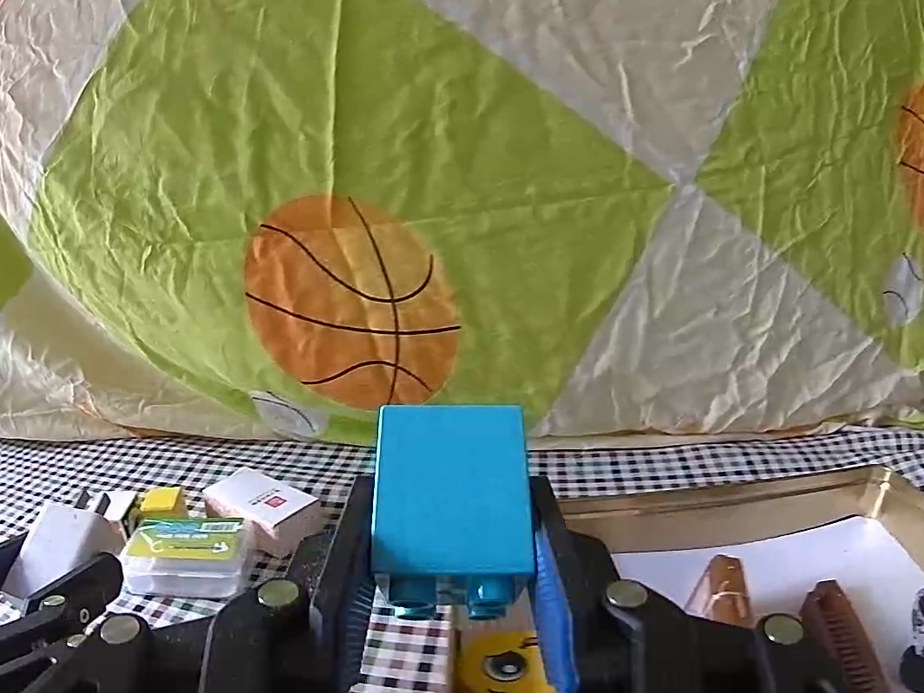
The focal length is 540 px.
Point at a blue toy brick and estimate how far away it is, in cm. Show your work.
Pixel: (452, 494)
Edges: (372, 512), (532, 512)
Size in the image = 532 - 372 = 160 px
Physical size: about 3.1 cm
Distance = focal length * physical size / size in the image = 540 * 3.1 / 160 = 10.5 cm
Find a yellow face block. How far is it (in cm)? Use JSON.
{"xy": [511, 685], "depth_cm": 17.0}
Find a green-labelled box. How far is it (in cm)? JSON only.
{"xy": [186, 555], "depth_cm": 26.0}
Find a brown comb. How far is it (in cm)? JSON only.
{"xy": [845, 642], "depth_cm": 17.1}
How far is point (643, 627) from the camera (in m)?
0.068
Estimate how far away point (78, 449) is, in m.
0.425
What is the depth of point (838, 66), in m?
0.309
